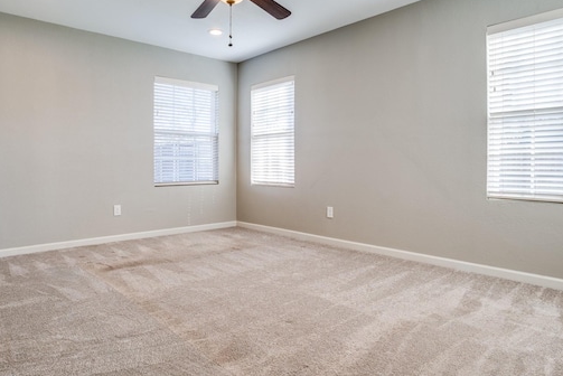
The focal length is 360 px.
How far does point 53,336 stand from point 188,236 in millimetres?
2748

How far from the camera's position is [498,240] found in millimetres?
3026

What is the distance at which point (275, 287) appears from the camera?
2882mm

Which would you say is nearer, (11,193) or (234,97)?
(11,193)

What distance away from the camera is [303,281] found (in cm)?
301

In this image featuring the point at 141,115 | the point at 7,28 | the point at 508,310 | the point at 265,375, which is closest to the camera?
the point at 265,375

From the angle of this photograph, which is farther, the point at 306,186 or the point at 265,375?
the point at 306,186

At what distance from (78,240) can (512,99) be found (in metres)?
4.65

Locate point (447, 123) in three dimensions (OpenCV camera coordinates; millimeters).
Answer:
(1521, -594, 3276)

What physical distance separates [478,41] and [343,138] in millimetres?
1646

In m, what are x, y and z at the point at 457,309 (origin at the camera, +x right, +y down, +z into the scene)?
(1.16, 0.80, 2.42)

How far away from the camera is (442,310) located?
240 cm

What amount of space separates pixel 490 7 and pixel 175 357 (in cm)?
347

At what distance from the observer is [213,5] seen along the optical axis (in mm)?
2801

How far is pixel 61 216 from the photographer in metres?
4.14

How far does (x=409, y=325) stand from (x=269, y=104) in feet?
12.0

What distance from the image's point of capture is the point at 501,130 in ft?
9.80

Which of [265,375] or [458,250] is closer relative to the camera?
[265,375]

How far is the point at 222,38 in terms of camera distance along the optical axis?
441 centimetres

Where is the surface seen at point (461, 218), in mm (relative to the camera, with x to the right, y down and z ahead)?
(1611, 271, 3236)

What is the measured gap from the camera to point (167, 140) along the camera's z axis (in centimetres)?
496

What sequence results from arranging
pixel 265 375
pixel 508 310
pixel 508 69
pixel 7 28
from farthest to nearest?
pixel 7 28, pixel 508 69, pixel 508 310, pixel 265 375

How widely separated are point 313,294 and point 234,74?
395 centimetres
